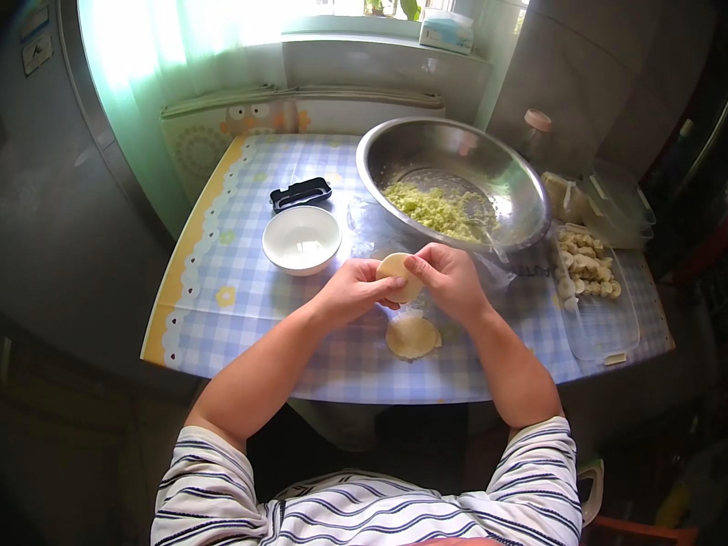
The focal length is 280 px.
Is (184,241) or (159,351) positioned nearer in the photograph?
(159,351)

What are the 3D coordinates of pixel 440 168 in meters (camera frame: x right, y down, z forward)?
(0.170, -0.232, 0.577)

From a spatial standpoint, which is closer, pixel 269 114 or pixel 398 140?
pixel 398 140

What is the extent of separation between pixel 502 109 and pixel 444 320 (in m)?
0.508

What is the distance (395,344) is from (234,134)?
25.05 inches

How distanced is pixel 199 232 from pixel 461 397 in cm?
51.0

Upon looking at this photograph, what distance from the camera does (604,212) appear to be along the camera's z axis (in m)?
0.478

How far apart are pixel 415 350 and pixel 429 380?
0.046 meters

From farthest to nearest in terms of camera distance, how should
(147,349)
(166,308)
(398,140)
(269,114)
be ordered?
(269,114)
(398,140)
(166,308)
(147,349)

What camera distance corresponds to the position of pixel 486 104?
556mm

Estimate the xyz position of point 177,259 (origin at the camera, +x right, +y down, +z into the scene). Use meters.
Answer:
(-0.325, -0.020, 0.408)

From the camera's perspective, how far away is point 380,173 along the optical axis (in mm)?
520

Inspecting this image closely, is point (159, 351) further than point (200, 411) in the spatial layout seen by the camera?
Yes

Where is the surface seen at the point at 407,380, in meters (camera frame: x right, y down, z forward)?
(0.057, 0.143, 0.347)

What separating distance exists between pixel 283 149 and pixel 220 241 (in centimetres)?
27.7

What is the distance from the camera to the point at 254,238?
1.466 ft

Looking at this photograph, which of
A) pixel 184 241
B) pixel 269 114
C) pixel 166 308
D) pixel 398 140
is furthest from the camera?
pixel 269 114

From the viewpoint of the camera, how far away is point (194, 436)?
221mm

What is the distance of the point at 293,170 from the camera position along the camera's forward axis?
540mm

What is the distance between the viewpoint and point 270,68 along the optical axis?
53.9 cm

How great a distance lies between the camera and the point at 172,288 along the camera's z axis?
381 millimetres

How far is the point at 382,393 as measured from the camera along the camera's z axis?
0.337 metres

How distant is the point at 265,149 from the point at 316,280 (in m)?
0.376
